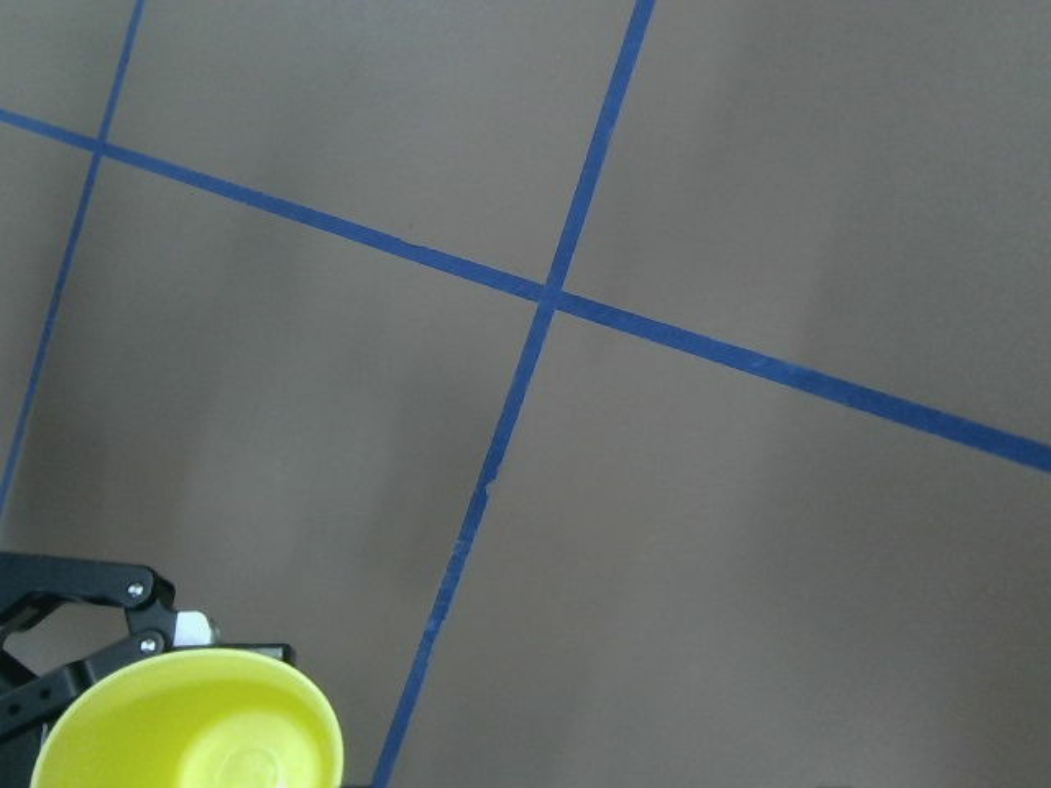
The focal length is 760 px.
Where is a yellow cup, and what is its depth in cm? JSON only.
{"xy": [209, 718], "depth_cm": 24.4}
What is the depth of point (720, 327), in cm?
34.6
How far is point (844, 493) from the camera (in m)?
0.318
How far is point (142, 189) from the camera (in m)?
0.539
